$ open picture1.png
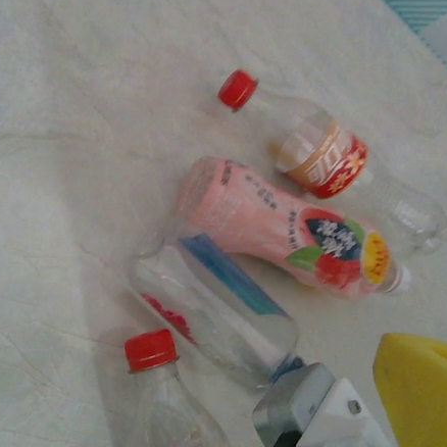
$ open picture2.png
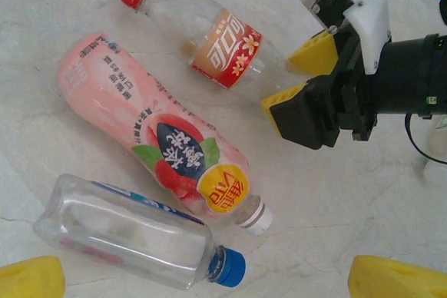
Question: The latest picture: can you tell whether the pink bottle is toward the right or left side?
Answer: Left.

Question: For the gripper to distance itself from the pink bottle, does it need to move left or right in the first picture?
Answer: Left.

